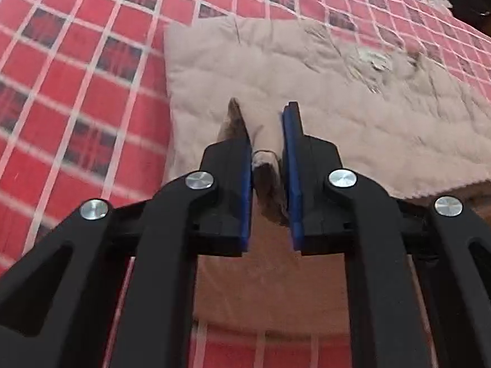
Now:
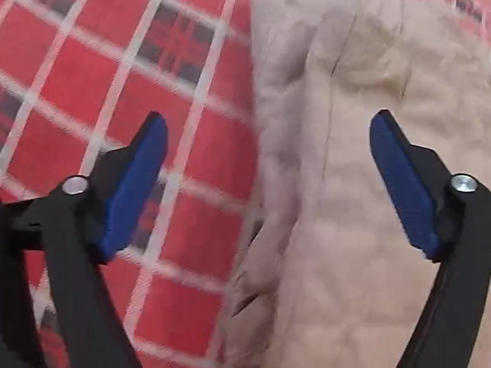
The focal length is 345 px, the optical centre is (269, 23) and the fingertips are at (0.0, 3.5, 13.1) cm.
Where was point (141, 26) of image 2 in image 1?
[97, 50]
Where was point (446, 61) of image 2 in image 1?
[309, 59]
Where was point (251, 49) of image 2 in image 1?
[164, 59]
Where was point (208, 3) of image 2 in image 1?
[137, 35]
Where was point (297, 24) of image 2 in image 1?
[191, 40]
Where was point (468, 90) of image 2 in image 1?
[334, 79]
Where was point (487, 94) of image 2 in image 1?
[357, 81]
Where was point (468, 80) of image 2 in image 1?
[333, 71]
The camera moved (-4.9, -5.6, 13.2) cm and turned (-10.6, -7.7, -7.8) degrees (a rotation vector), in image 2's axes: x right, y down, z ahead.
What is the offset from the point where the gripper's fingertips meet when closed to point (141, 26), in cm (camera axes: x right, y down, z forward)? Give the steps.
Match in image 1: (97, 50)
Lens distortion: large, but it has little effect on this depth
Corrected for the turn = (97, 50) rotated by (10.6, 7.7, 7.8) degrees = (153, -33)
Disparity in y = -33 - 26 = -59 px
Pixels from centre = -33 - 23 = -56 px
Depth = (focal length × move down - pixels from centre × move ahead) / disparity = (345 × (-5.6) - (-56) × 13.2) / (-59) = (-1932 - (-739.2)) / (-59) = -1192.8 / (-59) = 20.2 cm
Right of the camera ≈ -7.8 cm
Down from the camera ≈ 0.1 cm
From the fingertips = (right, down, depth) - fingertips = (-7.8, 0.1, 20.2) - (0.0, 3.5, 13.1) = (-7.8, -3.4, 7.1) cm
Between the fingers? no
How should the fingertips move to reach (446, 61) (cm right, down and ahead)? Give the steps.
Match in image 1: (309, 59)
Lens distortion: too large to triangulate
Estimated depth ≈ 27.5 cm
Right of the camera ≈ 15.7 cm
Down from the camera ≈ 3.4 cm
From the fingertips = (right, down, depth) - fingertips = (15.7, 3.4, 27.5) - (0.0, 3.5, 13.1) = (15.7, -0.1, 14.4) cm
Between the fingers? no
